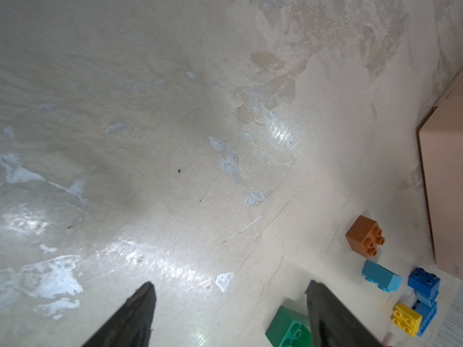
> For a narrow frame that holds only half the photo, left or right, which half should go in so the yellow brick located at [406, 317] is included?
right
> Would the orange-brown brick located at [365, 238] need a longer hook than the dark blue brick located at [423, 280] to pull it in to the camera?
no
